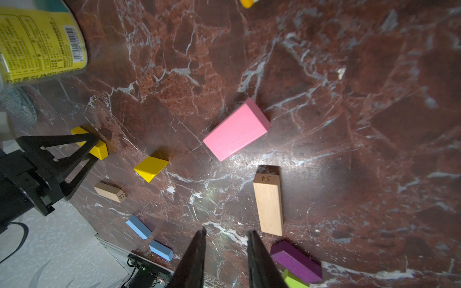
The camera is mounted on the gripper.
1. Looking at this image, is the gripper to the left of the pink block near (247, 124)? True or false?
true
2. Depth from the camera, the pink block near (247, 124) as reference: is the yellow block near (152, 165) farther or closer?
farther
3. Is the yellow block near (152, 165) closer to the camera than the tan block near (111, 192)? Answer closer if so, farther if not.
closer
4. Which side of the yellow block near (152, 165) are the jaws on in the picture, left or right?
right
